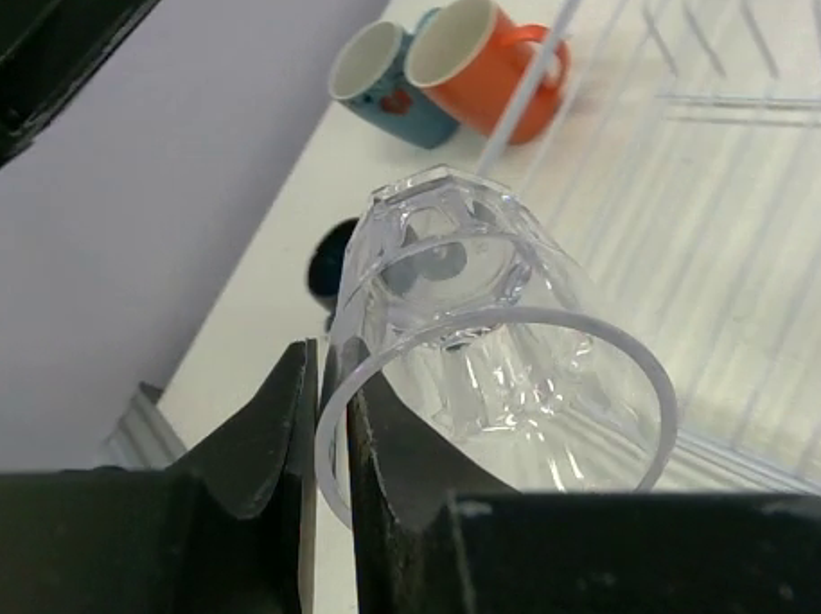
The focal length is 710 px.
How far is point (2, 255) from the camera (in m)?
0.729
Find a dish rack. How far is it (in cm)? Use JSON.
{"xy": [715, 182], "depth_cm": 42.2}
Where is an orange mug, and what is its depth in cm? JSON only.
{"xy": [469, 56], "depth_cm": 49.0}
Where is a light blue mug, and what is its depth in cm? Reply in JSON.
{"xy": [369, 83], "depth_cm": 61.0}
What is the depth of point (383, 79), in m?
0.570
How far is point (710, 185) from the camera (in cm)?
42.3
